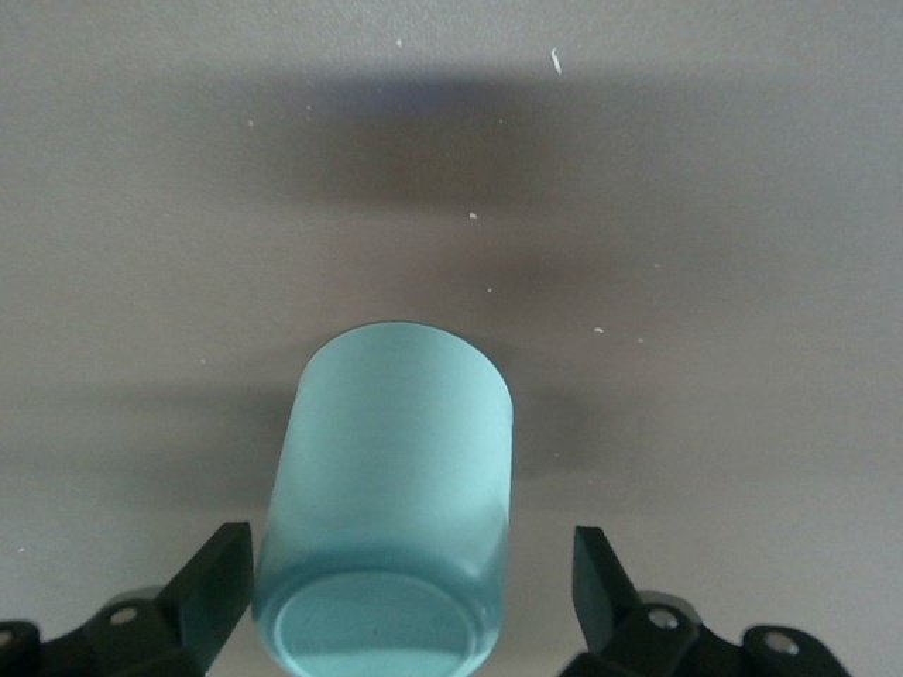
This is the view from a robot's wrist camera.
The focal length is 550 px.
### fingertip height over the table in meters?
0.037

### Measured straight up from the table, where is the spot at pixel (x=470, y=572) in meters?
0.077

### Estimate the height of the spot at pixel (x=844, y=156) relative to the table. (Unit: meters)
0.000

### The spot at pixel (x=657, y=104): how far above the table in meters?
0.000

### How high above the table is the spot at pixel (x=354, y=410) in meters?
0.038

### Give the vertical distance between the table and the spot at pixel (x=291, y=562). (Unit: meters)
0.078

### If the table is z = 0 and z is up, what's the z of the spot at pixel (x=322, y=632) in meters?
0.081

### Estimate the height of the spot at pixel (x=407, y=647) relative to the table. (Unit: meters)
0.081

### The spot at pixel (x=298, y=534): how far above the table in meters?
0.073

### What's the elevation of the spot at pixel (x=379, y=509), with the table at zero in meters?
0.071

